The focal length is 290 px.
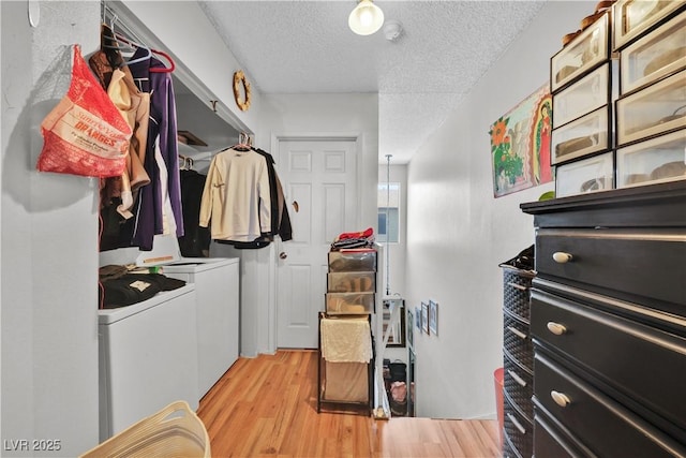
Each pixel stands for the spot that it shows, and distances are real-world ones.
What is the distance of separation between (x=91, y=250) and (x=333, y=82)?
228 cm

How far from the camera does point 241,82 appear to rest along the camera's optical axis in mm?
2373

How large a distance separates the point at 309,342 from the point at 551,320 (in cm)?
244

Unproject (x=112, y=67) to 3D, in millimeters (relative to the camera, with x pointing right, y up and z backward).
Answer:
(-892, 625, -1116)

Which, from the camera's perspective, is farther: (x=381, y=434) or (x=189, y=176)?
(x=189, y=176)

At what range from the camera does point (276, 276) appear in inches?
114

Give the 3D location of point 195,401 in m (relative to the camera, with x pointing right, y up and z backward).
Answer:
(-0.82, -0.96, -1.61)

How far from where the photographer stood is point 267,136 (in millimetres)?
2848

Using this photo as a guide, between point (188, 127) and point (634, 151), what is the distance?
2.98 m

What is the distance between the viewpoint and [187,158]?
2523mm

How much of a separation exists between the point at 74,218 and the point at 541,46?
236 centimetres

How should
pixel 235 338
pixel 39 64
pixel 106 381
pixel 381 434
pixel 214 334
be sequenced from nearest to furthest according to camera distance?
pixel 39 64, pixel 106 381, pixel 381 434, pixel 214 334, pixel 235 338

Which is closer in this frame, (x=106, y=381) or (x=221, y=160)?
(x=106, y=381)

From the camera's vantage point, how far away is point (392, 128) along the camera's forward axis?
383cm

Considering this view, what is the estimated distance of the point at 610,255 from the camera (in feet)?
2.11

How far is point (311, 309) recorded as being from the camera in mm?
2908

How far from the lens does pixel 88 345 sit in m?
0.96

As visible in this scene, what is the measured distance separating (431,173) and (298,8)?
2.88 metres

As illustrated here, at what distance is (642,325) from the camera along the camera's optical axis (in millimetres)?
568

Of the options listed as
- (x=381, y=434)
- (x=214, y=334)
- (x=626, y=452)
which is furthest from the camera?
(x=214, y=334)

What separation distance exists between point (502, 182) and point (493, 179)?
15cm

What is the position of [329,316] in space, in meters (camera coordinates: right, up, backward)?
(-0.09, -0.59, -1.93)

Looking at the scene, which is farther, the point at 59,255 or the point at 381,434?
the point at 381,434
